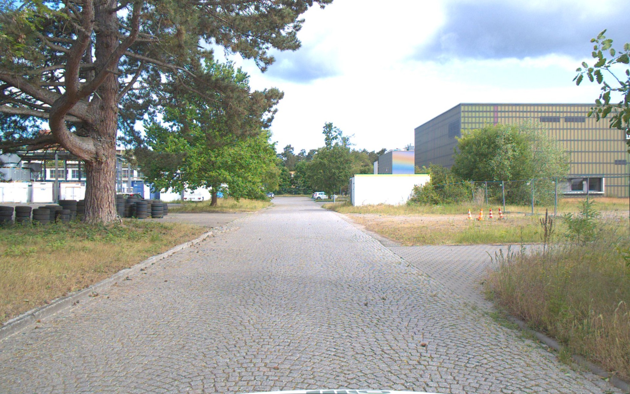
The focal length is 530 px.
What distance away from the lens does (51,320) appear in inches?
270

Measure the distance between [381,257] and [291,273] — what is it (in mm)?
3352

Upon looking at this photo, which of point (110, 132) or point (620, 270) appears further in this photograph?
point (110, 132)

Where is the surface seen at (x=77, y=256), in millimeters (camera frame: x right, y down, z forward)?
(-4821, 1191, 10529)

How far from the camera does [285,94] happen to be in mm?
22443

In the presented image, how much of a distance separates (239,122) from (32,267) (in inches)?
511

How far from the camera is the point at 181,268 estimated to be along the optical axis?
11008 millimetres

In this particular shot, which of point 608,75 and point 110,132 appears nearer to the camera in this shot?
point 608,75

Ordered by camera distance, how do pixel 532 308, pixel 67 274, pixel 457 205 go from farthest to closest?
pixel 457 205 > pixel 67 274 > pixel 532 308

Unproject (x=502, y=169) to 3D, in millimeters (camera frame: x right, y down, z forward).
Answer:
(15522, -1933, 44994)

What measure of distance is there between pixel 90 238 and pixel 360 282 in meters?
8.65

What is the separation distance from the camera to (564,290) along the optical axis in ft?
20.0

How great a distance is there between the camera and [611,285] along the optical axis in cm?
677

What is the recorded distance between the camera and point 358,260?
39.0 ft

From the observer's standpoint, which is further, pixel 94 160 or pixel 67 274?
pixel 94 160

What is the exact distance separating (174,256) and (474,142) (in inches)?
1383

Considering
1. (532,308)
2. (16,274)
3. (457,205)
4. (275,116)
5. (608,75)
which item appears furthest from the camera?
(457,205)

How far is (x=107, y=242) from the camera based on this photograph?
43.4 feet

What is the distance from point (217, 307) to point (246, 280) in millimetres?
2122

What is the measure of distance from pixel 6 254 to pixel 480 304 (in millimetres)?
8438

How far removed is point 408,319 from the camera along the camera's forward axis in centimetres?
647

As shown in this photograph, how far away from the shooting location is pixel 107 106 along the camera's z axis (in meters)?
16.9

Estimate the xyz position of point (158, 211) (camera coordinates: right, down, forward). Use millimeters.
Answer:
(-9210, 979, 30251)
